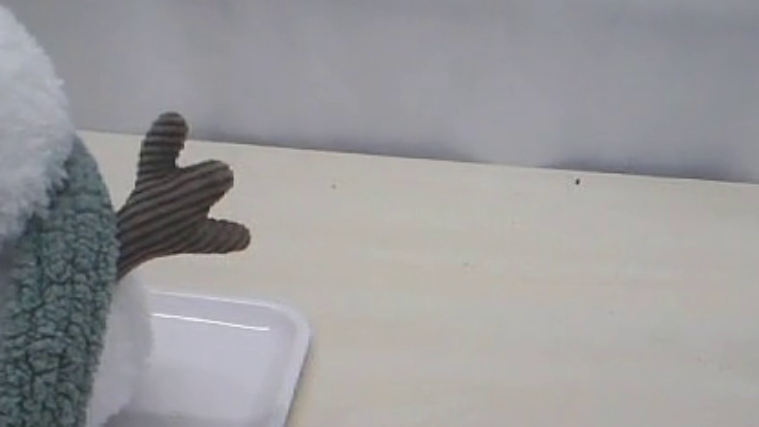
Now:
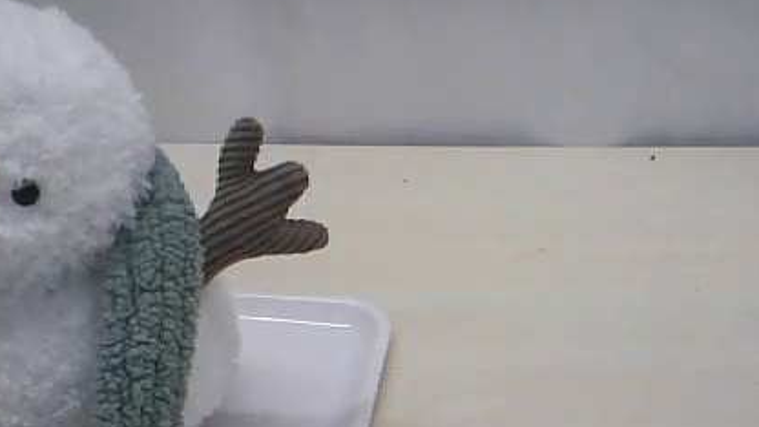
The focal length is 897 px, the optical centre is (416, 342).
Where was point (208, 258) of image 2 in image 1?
[123, 252]
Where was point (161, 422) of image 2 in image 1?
[63, 419]
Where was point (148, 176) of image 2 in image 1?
[64, 165]
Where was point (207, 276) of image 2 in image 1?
[120, 271]
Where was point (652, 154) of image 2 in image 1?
[576, 177]
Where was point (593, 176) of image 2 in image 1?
[519, 195]
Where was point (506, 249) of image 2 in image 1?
[430, 261]
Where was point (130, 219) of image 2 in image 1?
[42, 208]
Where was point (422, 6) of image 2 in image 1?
[359, 14]
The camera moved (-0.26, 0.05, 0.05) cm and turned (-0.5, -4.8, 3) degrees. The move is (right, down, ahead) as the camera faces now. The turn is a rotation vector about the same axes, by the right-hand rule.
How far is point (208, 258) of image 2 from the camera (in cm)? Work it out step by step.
Same point in image 1: (123, 252)
Lens distortion: small
Without the rotation = (123, 252) rotated by (0.5, 4.8, -3) degrees = (200, 259)
Parallax in x = 200 - 208 = -8 px, too small to triangulate
Depth ~ 34.0 cm
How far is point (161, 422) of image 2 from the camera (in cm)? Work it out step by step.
Same point in image 1: (63, 419)
Lens distortion: small
Without the rotation = (63, 419) rotated by (0.5, 4.8, -3) degrees = (152, 425)
Parallax in x = 152 - 161 = -9 px, too small to triangulate
Depth ~ 31.1 cm
